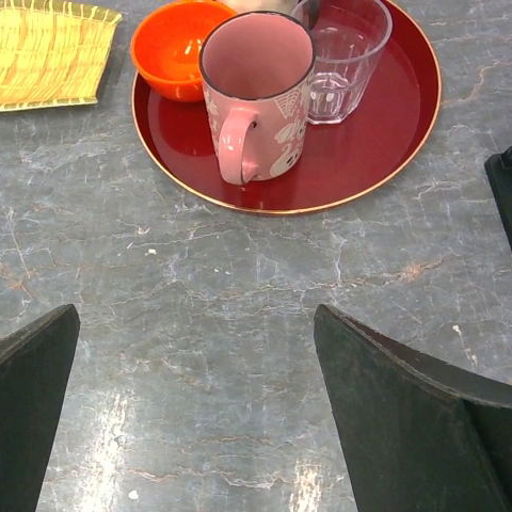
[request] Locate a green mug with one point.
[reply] green mug not visible
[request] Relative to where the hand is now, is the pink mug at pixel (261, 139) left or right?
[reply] right
